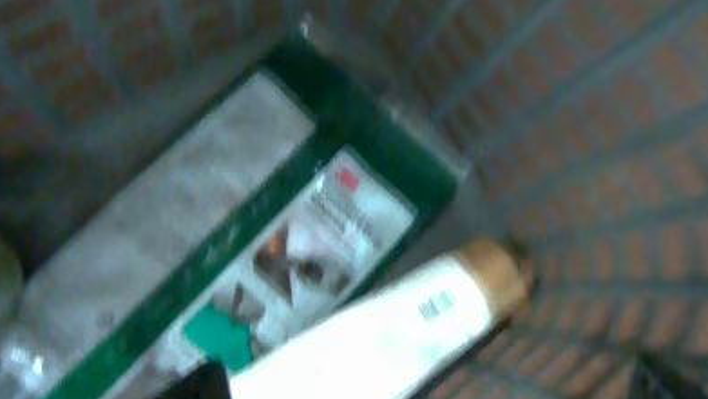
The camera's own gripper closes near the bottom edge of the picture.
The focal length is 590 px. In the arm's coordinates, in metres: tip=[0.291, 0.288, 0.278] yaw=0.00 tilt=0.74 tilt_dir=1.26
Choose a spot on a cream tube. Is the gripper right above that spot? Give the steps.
Cream tube: pixel (332, 381)
Going straight down, the gripper lands at: (313, 344)
Error right in the picture ≈ 0.010 m
Error up in the picture ≈ -0.018 m
Picture right, in the arm's axes = (cos(yaw), sin(yaw)) = (cos(0.00), sin(0.00)) = (1.000, 0.000)
Picture up, in the arm's axes = (-sin(yaw), cos(yaw)) = (0.000, 1.000)
Move = error right * picture right + error up * picture up = 0.010 * (1.000, 0.000) + (-0.018) * (0.000, 1.000) = (0.010, -0.018) m
Target = tip + move = (0.291, 0.288) + (0.010, -0.018) = (0.301, 0.270) m
Distance to move = sqrt(0.010^2 + (-0.018)^2) = 0.021 m
Lined up (within 0.02 m)? 0.021 >= 0.02, so no
